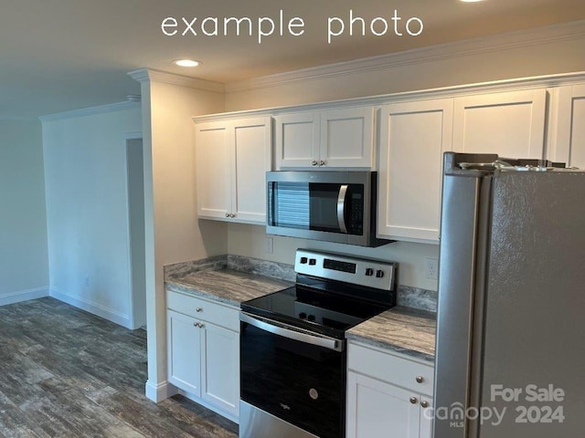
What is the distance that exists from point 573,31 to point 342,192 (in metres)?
1.30

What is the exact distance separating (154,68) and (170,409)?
238 cm

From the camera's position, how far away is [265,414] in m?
2.67

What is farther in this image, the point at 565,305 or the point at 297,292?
the point at 297,292

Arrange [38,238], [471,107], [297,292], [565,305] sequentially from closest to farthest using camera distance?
[565,305] < [471,107] < [297,292] < [38,238]

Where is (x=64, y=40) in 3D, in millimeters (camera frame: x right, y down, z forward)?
(-1162, -911, 2277)

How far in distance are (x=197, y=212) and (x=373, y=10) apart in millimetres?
2038

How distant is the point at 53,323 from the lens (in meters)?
5.10

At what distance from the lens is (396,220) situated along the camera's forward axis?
237 centimetres

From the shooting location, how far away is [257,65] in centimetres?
285

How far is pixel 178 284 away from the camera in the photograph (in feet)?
10.3

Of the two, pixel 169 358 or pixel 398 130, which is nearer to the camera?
pixel 398 130

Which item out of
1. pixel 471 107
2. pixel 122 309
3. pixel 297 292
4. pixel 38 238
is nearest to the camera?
pixel 471 107

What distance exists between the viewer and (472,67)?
2.35m

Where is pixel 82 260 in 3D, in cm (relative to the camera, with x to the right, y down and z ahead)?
(-257, 51, 548)

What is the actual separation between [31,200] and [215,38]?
15.5 feet

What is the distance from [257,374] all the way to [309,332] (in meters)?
0.54

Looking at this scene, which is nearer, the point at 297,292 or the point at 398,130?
the point at 398,130

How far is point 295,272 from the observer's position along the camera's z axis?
320cm

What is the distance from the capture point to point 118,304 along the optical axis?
5.06 m

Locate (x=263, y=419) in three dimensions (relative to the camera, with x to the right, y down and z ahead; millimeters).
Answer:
(-173, 1206, 2686)

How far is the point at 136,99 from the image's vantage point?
13.1 feet

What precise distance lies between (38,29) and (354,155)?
167cm
